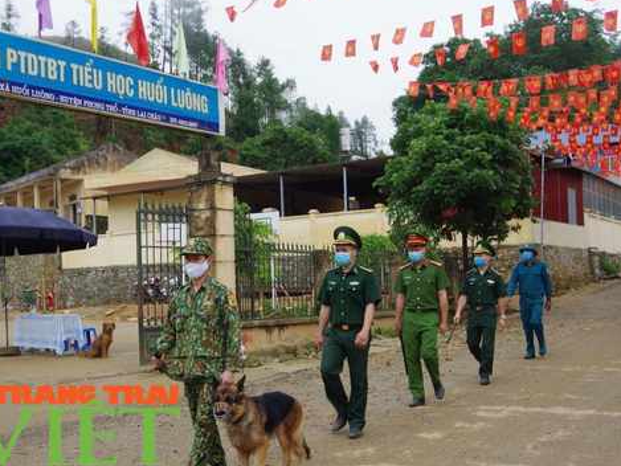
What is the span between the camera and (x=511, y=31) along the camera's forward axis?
51.9 m

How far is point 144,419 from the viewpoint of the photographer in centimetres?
784

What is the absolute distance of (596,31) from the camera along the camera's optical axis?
2022 inches

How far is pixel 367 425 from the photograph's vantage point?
7100mm

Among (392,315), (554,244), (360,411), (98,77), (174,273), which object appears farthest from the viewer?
(554,244)

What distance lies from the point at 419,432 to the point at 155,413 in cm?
327

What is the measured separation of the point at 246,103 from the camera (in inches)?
2143

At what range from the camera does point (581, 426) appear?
6.54 metres

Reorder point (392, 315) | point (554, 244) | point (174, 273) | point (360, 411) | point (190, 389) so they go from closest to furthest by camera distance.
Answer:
point (190, 389) < point (360, 411) < point (174, 273) < point (392, 315) < point (554, 244)

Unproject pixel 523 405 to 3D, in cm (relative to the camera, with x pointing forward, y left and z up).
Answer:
(766, -227, -184)

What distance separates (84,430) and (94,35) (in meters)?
5.86

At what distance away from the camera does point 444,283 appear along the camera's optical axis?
793cm

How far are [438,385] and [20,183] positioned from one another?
1189 inches

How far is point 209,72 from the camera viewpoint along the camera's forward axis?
2665 inches

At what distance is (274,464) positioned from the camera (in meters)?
5.87

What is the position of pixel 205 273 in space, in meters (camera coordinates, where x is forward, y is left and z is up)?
(5.29, 0.75, -0.29)

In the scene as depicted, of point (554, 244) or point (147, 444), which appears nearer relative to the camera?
point (147, 444)

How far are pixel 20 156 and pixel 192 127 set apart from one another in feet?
103

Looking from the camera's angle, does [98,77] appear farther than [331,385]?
Yes

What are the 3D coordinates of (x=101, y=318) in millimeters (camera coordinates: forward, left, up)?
(26008, 7286, -2986)

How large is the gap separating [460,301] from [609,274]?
20417mm

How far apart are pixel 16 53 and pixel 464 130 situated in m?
10.6

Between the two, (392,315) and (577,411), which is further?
(392,315)
